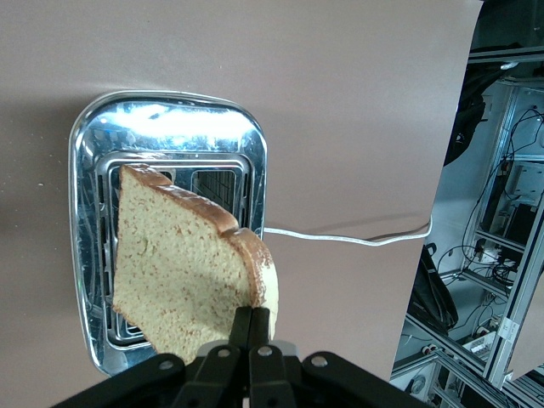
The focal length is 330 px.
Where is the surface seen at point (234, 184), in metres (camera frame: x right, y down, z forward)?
(-0.034, -0.018, 0.286)

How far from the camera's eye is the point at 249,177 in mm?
284

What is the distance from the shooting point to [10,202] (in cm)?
35.8

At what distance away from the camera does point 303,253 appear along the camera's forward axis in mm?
573

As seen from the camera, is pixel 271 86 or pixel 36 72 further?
pixel 271 86

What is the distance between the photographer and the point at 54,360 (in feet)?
1.41

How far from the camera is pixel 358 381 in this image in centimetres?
9.8

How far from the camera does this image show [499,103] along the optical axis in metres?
1.83

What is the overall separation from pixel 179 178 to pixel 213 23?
0.814 ft

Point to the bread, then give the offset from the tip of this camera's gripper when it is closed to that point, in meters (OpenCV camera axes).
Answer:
[184,264], offset (-0.040, -0.026, 0.023)

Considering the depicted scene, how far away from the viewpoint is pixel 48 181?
0.37 meters

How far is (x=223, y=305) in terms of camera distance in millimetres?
168

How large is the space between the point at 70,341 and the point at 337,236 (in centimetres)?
43.6

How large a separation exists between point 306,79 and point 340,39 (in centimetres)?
8.1

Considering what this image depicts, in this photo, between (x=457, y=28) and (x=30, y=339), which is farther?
(x=457, y=28)

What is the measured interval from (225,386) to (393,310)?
74.1 centimetres

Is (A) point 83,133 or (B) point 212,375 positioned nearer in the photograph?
(B) point 212,375

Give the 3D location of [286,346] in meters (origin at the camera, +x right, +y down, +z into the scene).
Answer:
(0.005, 0.055, 0.129)
